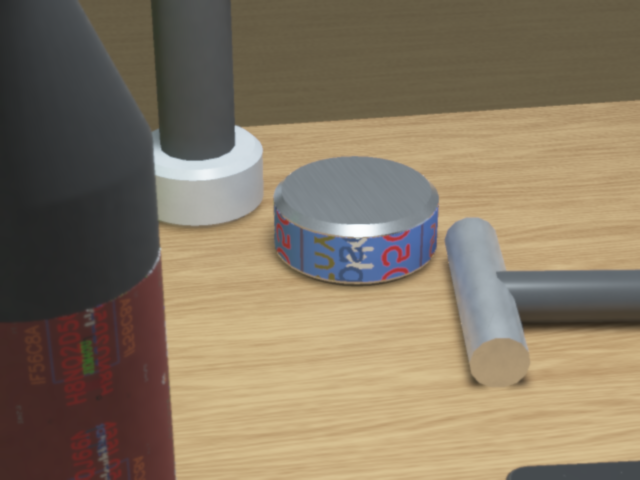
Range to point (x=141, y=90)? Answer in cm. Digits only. 289.1
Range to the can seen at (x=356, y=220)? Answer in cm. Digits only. 66.3
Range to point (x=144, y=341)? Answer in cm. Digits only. 40.0
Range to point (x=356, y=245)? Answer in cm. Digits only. 65.9
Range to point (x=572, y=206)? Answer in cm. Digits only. 75.0
